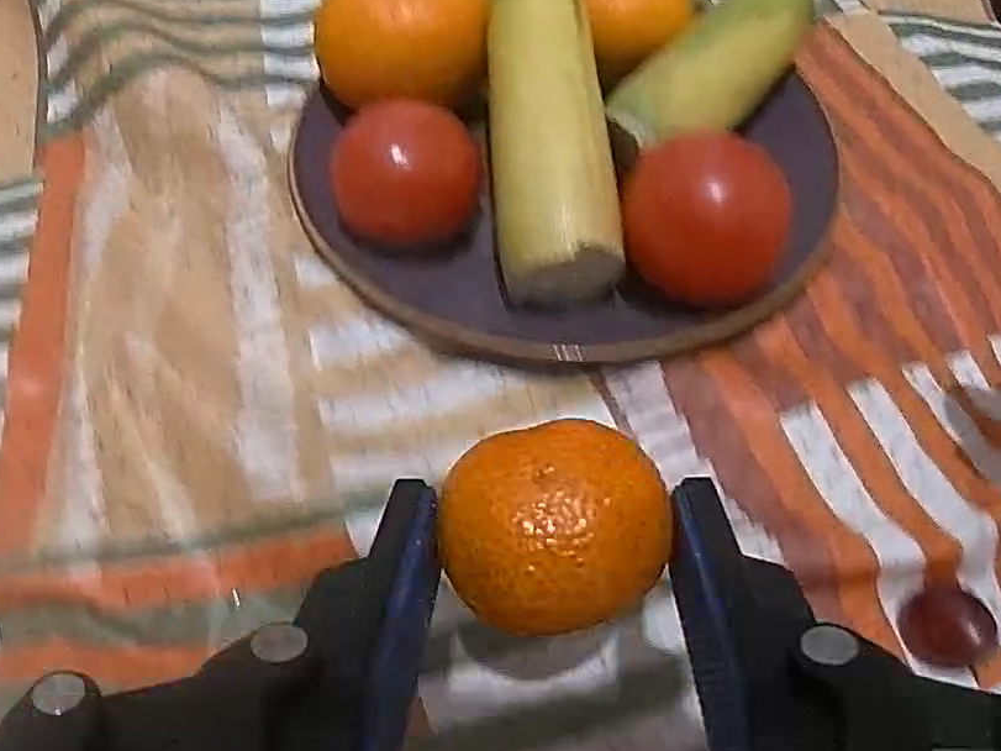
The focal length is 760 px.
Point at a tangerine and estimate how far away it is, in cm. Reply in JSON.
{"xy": [554, 528], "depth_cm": 10.2}
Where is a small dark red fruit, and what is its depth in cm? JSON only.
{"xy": [953, 620], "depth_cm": 15.9}
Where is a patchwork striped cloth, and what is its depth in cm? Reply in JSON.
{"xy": [163, 253], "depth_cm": 22.8}
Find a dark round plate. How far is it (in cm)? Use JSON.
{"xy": [805, 155], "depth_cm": 25.6}
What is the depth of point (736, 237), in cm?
19.9
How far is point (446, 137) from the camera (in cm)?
21.8
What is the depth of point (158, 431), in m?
0.181
